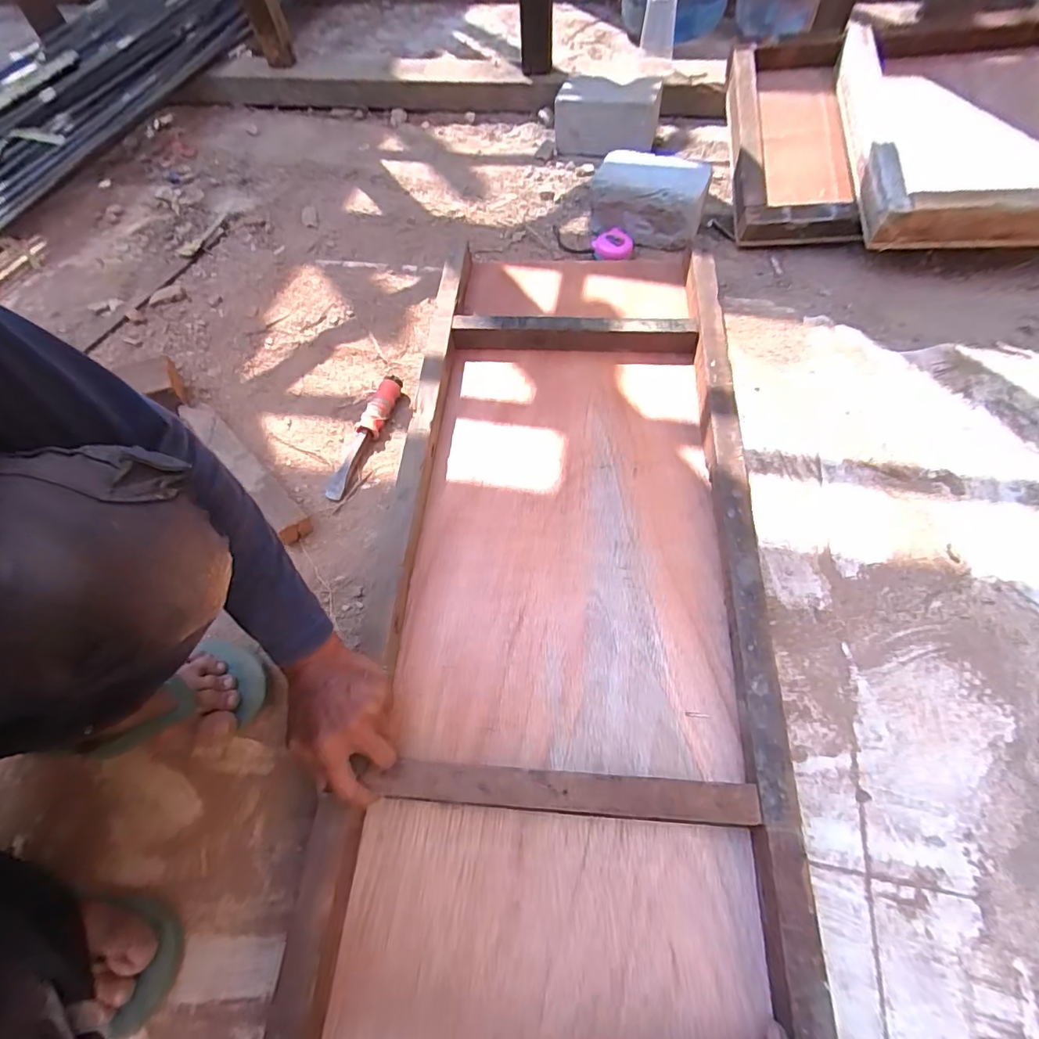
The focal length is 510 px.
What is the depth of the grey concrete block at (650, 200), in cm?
89.7
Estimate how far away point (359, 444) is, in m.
0.69
